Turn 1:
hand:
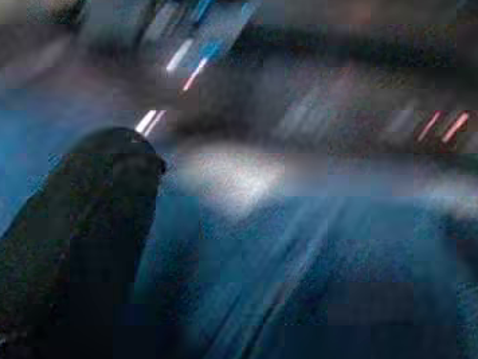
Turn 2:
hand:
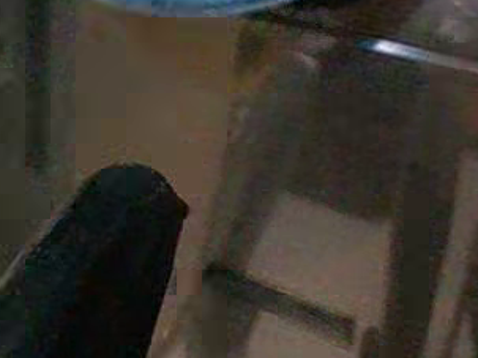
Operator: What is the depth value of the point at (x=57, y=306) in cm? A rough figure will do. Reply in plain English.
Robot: 7 cm, roughly.
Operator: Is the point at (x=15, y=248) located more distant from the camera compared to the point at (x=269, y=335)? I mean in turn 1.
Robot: No
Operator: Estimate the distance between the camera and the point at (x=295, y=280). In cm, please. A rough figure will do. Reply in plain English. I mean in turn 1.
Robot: Close to 11 cm.
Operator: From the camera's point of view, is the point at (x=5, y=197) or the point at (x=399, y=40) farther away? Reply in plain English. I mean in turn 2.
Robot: The point at (x=5, y=197), it's more distant.
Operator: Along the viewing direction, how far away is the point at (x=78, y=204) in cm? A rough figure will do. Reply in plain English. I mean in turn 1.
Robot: Roughly 7 cm.
